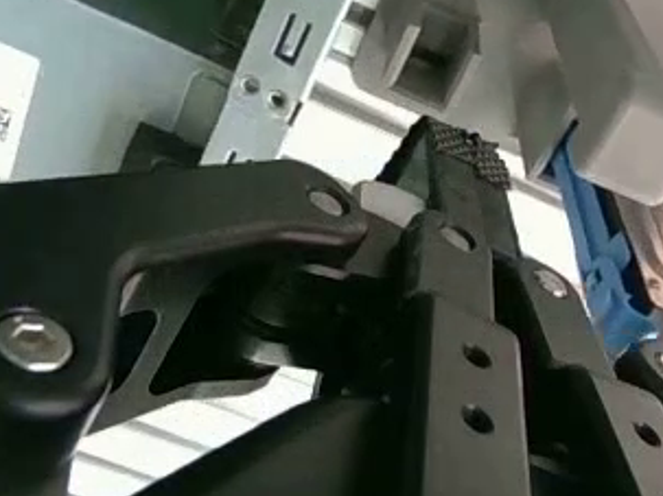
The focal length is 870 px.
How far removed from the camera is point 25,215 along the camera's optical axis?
0.285 feet

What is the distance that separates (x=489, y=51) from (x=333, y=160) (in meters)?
0.088

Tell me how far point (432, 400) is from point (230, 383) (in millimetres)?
35

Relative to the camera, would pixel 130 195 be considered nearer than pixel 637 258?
Yes

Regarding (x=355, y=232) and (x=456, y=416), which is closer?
(x=456, y=416)

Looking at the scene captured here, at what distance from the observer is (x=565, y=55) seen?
0.294m

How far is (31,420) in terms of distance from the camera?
0.225ft

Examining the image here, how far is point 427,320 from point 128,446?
1.505ft

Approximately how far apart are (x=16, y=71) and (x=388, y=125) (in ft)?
0.660

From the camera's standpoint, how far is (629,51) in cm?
24.2

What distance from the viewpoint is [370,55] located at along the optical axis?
365mm

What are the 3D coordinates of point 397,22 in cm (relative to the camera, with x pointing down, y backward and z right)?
(-8.9, -33.8, 2.6)

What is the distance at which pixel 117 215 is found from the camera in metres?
0.093

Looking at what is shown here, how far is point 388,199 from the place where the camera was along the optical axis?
0.135 m

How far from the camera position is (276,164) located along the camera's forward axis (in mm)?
115

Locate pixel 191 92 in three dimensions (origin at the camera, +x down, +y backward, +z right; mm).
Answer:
(-38, -214, -34)

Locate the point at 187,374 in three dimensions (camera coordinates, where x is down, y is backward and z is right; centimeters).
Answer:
(1.5, -10.7, -1.7)

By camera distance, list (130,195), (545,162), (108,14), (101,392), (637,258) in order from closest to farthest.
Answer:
(101,392)
(130,195)
(108,14)
(637,258)
(545,162)

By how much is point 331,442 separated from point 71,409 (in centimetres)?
2.5

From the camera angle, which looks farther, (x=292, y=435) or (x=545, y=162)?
(x=545, y=162)

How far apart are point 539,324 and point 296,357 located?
0.105 feet

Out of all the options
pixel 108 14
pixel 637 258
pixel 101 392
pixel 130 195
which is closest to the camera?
pixel 101 392

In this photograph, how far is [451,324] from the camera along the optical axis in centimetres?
9.6
